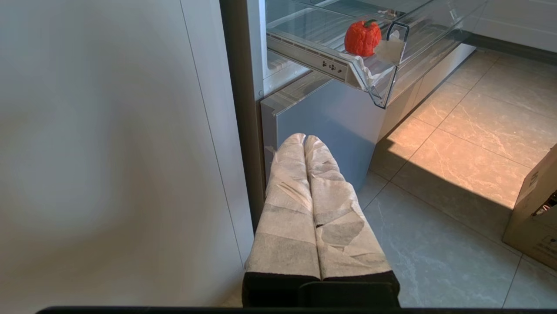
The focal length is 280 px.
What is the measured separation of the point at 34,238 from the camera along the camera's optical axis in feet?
1.38

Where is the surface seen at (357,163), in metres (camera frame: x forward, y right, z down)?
(1.157, 0.337, 0.021)

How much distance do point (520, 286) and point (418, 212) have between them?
0.44 meters

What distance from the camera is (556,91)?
2.03 metres

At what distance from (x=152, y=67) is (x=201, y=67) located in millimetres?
85

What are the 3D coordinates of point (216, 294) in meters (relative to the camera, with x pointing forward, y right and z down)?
(0.992, -0.203, 0.472)

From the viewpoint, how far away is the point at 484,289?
3.616 feet

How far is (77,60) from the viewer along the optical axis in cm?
34.1

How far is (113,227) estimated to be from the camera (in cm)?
51.6

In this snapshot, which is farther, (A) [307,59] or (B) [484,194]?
(B) [484,194]

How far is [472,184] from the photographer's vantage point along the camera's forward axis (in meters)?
1.46

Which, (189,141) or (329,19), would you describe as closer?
(189,141)

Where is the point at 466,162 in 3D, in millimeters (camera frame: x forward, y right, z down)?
(1563, 1061, 23)

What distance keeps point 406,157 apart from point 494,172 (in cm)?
46.3

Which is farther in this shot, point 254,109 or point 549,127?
point 549,127

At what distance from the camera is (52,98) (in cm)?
34.4

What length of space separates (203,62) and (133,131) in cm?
15.7

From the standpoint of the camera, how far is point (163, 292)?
0.75 metres

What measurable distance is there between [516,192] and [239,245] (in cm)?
143.2

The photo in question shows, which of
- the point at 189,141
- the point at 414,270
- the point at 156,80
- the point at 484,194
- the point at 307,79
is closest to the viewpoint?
the point at 156,80

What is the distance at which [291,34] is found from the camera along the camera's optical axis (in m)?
0.56

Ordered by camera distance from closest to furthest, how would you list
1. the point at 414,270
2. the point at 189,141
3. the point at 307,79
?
the point at 189,141 → the point at 307,79 → the point at 414,270

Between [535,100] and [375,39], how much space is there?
2.13 meters
